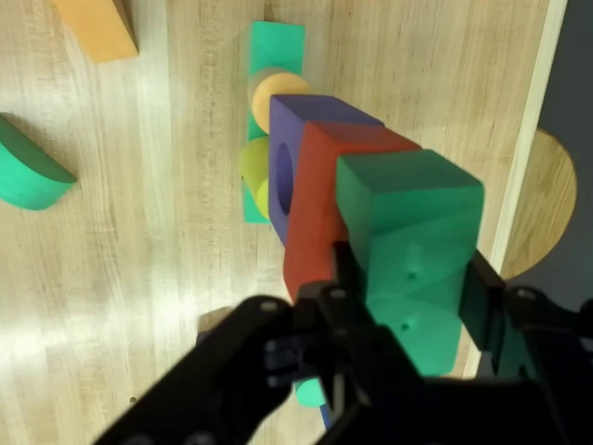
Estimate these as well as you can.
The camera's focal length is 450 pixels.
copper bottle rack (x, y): no copper bottle rack visible
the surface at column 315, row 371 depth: 12.0 cm
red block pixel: column 324, row 198
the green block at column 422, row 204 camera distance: 13.4 cm
